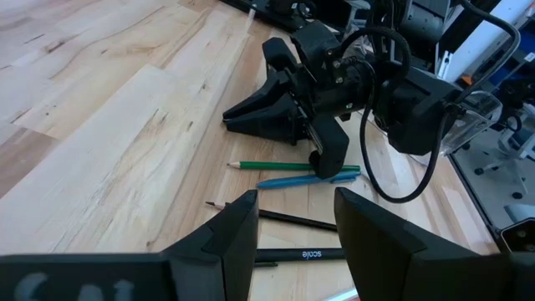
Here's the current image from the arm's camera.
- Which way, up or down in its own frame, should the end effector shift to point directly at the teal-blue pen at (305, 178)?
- You'd move down.
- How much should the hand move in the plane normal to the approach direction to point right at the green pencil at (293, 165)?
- Move the gripper 0.6 inches right and 2.4 inches down.
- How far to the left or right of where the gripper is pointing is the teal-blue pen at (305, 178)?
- I'd say 1.1 inches right.
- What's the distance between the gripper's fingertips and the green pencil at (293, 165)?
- Around 7.5 inches to the green pencil at (293, 165).
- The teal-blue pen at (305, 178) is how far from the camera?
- It's roughly 11.4 inches from the lens.
